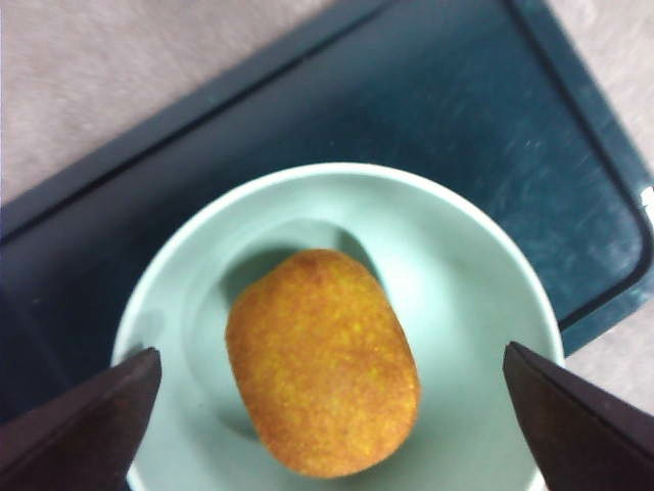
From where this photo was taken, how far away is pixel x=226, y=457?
~15 cm.
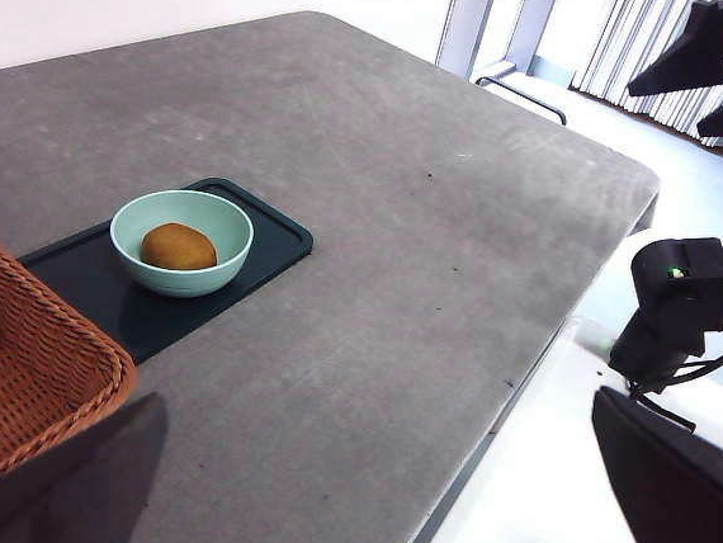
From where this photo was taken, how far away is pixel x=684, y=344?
~50 cm.
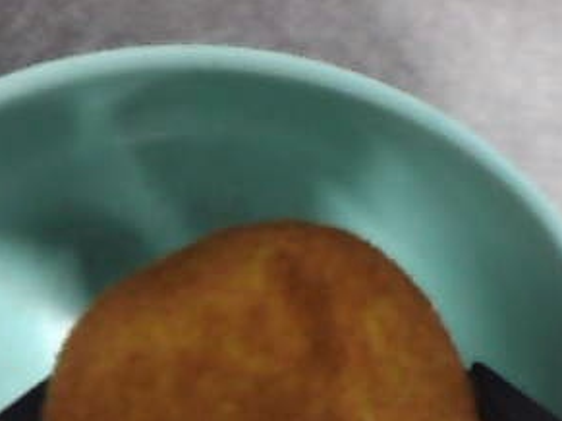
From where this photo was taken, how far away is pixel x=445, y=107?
~17 cm.
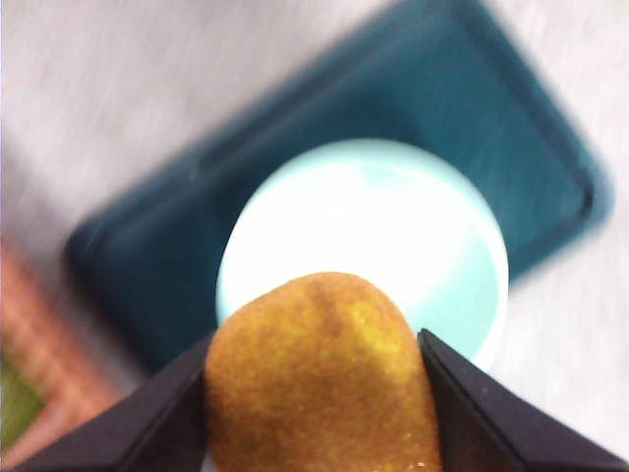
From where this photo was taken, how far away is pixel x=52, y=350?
~19 cm.
